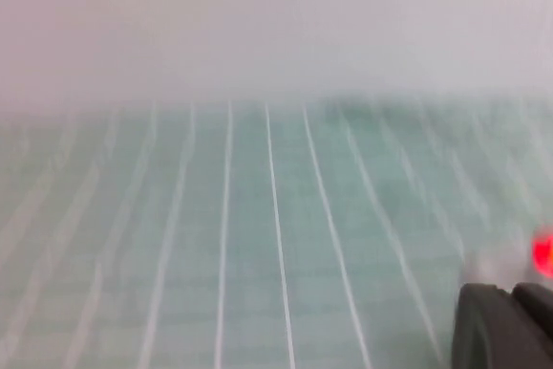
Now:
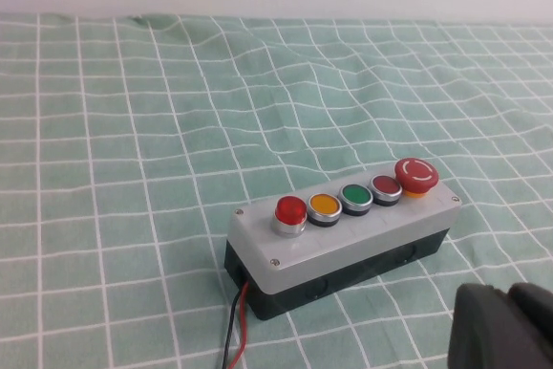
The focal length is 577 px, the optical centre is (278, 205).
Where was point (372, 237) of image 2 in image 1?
out of view
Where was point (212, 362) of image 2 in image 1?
out of view
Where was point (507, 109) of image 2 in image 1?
out of view
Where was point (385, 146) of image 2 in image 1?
out of view
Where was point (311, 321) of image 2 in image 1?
out of view
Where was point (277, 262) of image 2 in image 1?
hidden
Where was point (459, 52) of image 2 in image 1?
out of view
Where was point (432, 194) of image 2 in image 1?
out of view
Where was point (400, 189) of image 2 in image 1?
out of view
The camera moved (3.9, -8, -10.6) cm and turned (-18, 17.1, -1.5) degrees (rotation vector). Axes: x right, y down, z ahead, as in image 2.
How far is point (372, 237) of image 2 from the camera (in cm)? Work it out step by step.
Same point in image 1: out of view, so can't triangulate
Depth by eye ≈ 47.0 cm
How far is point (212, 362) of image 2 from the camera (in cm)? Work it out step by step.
Same point in image 1: out of view, so can't triangulate
Depth by eye ≈ 44.2 cm
